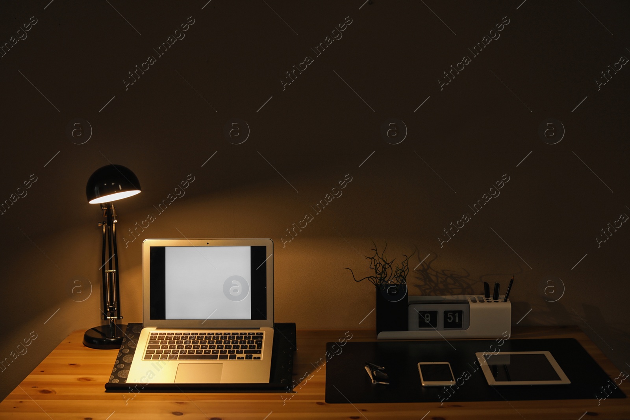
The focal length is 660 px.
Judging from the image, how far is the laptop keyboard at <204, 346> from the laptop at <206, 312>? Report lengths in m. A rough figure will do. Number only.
0.1

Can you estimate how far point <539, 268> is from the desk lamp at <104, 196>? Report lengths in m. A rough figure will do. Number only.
1.2

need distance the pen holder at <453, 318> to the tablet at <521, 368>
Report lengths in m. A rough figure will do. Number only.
0.2

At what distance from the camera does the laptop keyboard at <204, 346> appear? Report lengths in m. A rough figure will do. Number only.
1.6

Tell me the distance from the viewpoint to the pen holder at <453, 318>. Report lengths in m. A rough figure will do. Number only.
1.7

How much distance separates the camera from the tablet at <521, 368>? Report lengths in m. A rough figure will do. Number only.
1.6

